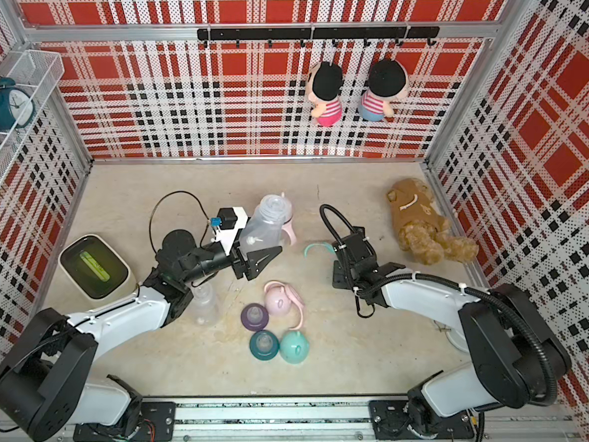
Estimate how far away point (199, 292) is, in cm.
78.5
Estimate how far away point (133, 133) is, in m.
1.208
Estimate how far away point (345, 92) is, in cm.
109.9
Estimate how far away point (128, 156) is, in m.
1.290
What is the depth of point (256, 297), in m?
0.925
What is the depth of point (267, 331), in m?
0.875
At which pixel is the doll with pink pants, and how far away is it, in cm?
(324, 85), 96.0 cm
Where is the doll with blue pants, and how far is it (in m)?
(388, 79), 0.939 m
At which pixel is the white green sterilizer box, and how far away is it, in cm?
(97, 271), 91.6 cm
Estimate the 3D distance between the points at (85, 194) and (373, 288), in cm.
91.3
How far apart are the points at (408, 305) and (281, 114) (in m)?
0.731
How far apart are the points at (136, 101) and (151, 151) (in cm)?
21.7
